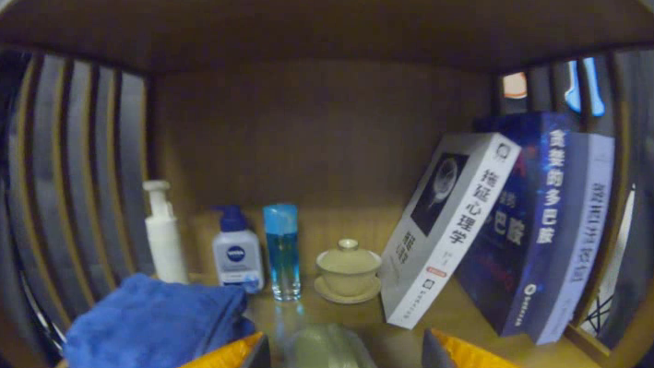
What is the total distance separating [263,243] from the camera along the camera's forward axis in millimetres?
411

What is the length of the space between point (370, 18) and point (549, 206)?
0.266 meters

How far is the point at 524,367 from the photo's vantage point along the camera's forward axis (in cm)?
18.3

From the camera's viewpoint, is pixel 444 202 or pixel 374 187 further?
pixel 374 187

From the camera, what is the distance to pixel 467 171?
0.278 m

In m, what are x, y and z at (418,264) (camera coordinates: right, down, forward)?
(0.092, 0.092, 0.285)

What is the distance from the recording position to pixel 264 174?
16.33 inches

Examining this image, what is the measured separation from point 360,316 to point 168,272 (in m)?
0.248

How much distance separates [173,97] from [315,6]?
265 millimetres

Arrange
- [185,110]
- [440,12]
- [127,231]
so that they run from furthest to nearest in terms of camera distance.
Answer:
1. [185,110]
2. [127,231]
3. [440,12]

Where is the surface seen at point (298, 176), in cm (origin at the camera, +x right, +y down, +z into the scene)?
(-4.0, -1.2, 41.8)

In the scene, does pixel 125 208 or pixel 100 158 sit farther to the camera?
pixel 125 208

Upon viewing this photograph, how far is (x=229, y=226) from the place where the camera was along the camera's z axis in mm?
352

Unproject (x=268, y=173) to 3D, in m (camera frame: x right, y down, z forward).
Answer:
(-0.081, -0.017, 0.415)

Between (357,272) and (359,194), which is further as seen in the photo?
(359,194)

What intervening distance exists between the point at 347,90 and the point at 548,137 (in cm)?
27.4

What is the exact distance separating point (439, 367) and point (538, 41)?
1.170ft

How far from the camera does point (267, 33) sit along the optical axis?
294mm

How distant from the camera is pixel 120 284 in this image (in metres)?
0.280

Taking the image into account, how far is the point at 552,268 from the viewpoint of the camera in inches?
8.58

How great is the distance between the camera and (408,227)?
0.374 m

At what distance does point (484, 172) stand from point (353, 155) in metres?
0.200

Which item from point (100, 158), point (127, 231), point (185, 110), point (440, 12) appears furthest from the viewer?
point (185, 110)
